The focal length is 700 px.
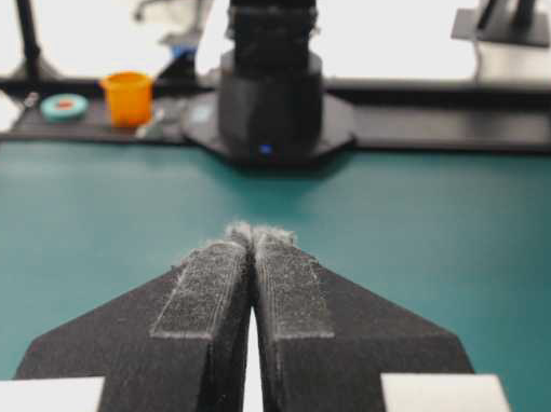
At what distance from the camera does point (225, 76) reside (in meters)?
0.744

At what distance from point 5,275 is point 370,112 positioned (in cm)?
50.4

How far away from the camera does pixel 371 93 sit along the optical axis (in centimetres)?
94.4

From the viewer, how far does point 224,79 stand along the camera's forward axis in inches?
29.48

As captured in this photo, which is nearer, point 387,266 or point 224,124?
point 387,266

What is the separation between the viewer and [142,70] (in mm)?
1044

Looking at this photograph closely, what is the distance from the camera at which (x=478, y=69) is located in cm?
102.6

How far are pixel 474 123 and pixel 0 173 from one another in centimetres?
57.0

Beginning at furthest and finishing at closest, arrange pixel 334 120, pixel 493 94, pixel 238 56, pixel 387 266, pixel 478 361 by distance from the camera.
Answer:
pixel 493 94, pixel 334 120, pixel 238 56, pixel 387 266, pixel 478 361

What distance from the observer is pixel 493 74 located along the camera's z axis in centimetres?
101.2

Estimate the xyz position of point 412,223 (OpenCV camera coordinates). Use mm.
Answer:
(134, 18, 690)

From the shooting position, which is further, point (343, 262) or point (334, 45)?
point (334, 45)

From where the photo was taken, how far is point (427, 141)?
0.828 m

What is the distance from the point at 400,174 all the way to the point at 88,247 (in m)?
0.345

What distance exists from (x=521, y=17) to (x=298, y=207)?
2.416ft

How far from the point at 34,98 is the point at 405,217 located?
53.2 cm

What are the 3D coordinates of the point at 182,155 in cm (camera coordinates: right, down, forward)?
(-10.7, -5.8, 80.5)

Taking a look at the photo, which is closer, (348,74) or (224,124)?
(224,124)

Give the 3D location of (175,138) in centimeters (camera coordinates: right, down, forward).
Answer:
(-11.6, -7.8, 81.6)

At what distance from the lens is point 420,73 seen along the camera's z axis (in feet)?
3.267

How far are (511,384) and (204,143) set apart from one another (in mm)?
415

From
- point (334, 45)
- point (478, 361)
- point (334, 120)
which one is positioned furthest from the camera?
point (334, 45)

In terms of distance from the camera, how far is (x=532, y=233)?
0.679 m
